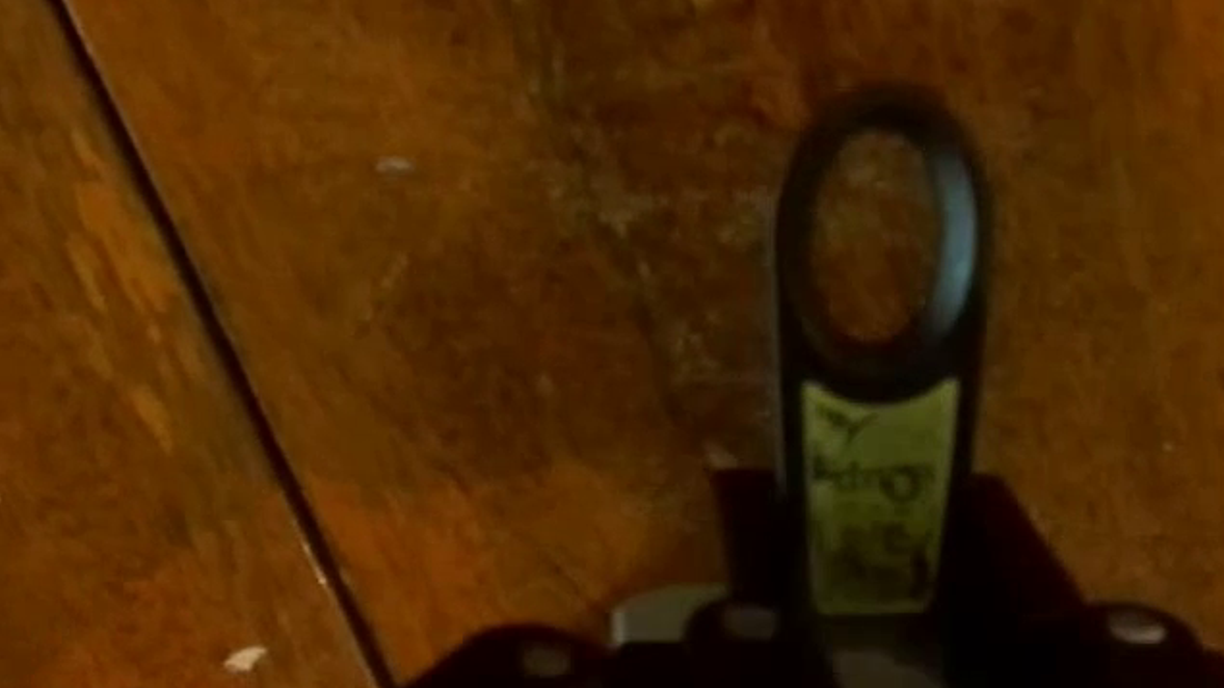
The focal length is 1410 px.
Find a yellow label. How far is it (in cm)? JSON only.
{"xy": [881, 444], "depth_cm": 15.7}
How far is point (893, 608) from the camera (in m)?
0.163
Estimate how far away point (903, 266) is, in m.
0.187
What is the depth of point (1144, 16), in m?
0.179
